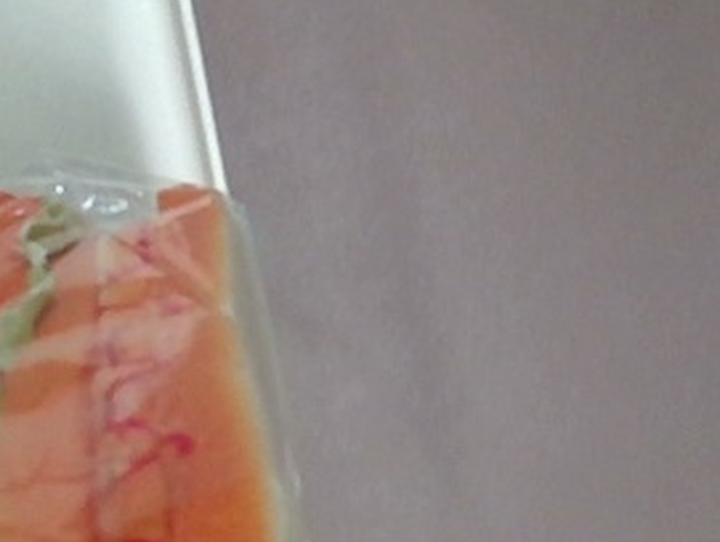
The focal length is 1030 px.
(1) Guess how far point column 14, row 128 is from the lens. Give it in cm. A rough figure will do.
Solution: 28cm.
(2) What's the z-distance of the wrapped sandwich at column 89, row 487 from the camera? Give it in cm. A rough figure will do.
Solution: 11cm.
(3) Which one is closer to the lens, point column 70, row 381 or point column 575, row 205, in this image?
Solution: Point column 70, row 381.
